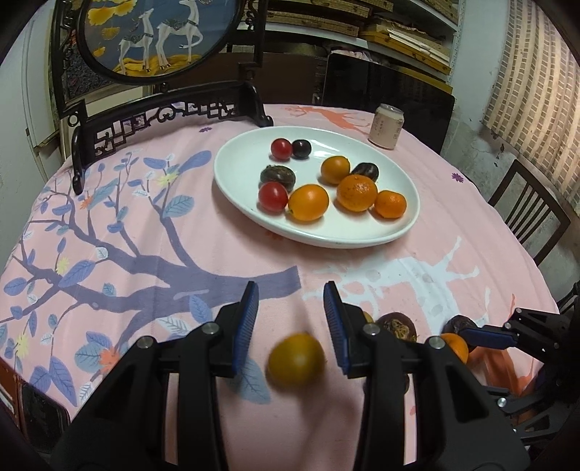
Input: Range to the spot at pixel (x=125, y=210)?
[1] 63.4 cm [2] 110.1 cm [3] 36.5 cm [4] 21.0 cm
Output: 4
Input: Depth to the spot at pixel (x=478, y=193), please.
[1] 130.8 cm [2] 34.5 cm [3] 67.2 cm
Output: 2
Input: Give the 3D distance separating the spot at pixel (x=125, y=210) and the spot at pixel (x=336, y=337).
[1] 25.6 cm [2] 42.5 cm
Output: 1
Input: how much further back is the spot at pixel (x=343, y=257) compared to the spot at pixel (x=336, y=337)
[1] 12.1 cm [2] 6.3 cm [3] 1.7 cm [4] 3.2 cm
Output: 1
